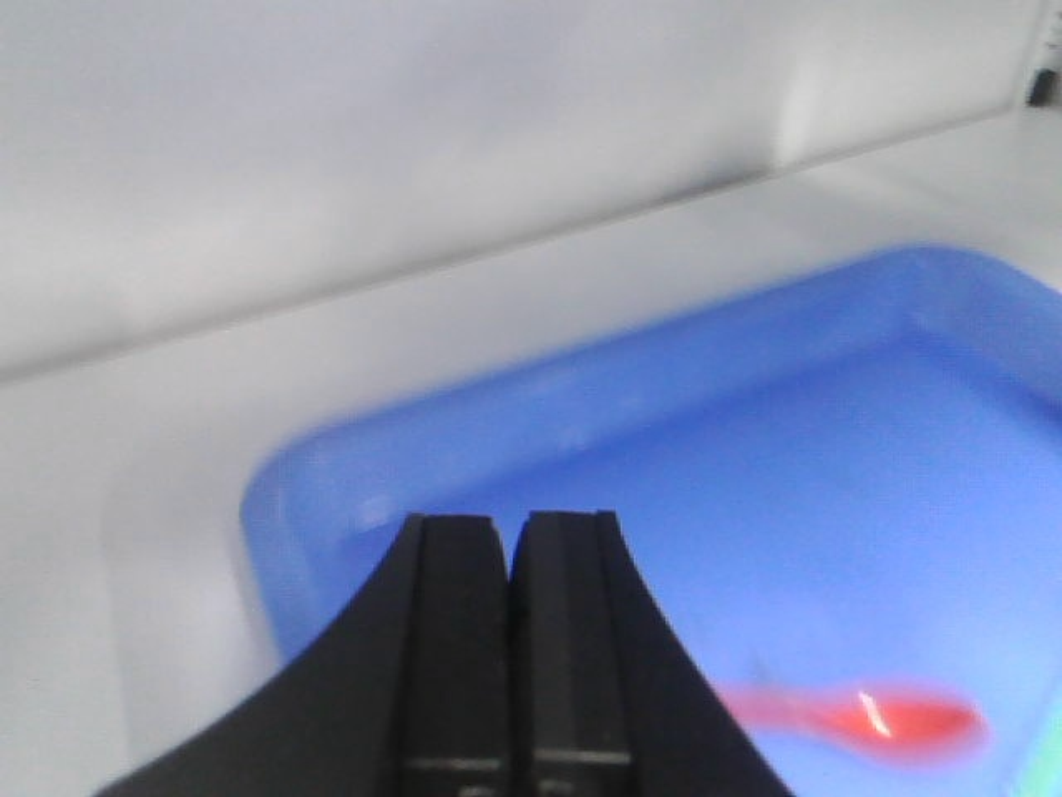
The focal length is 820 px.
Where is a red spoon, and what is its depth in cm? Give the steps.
Position in the image: (898, 723)
Endpoints: (848, 749), (855, 688)
Apparent span = sqrt((855 - 848)^2 + (749 - 688)^2) = 61 px
Physical span: about 1.7 cm
Depth = focal length * physical span / apparent span = 820 * 1.7 / 61 = 22.9 cm
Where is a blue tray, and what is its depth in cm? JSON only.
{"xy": [823, 455], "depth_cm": 30.4}
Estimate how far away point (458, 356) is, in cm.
36.4
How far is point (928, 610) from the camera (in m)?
0.25
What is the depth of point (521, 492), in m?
0.29
